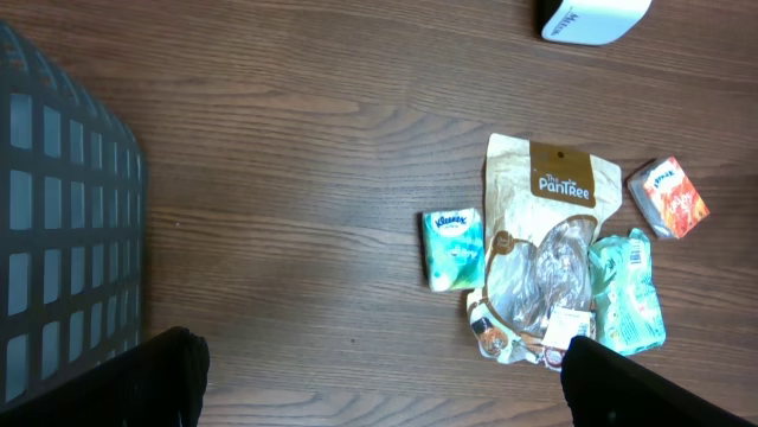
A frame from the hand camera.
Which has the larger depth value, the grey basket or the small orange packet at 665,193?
the small orange packet
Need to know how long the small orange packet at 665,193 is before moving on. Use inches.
3.2 inches
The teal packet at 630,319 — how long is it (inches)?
4.7 inches
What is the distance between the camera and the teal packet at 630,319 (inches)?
15.3 inches
